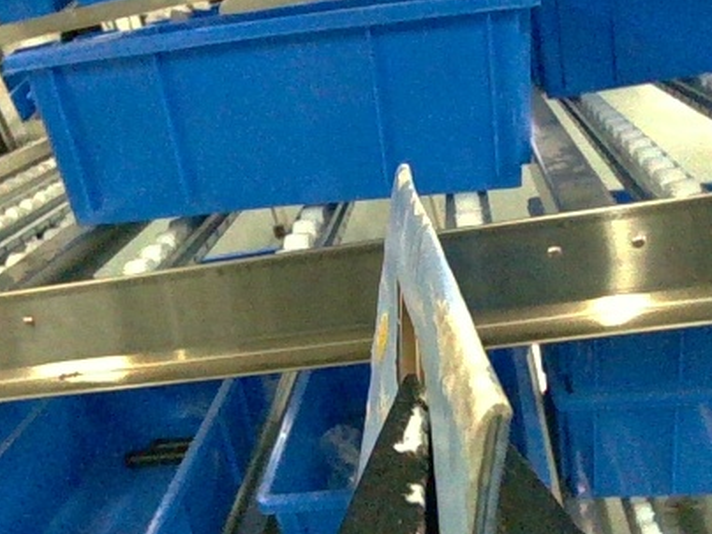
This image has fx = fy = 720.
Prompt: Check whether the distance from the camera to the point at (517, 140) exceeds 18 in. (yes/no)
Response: yes

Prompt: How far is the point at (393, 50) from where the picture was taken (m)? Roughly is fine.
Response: 0.59 m

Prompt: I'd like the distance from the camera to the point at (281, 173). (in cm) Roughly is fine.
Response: 66 cm

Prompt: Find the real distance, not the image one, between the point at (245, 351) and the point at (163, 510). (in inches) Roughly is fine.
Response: 19 in

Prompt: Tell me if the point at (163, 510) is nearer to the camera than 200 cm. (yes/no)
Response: yes

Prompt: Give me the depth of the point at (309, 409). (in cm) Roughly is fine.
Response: 112 cm

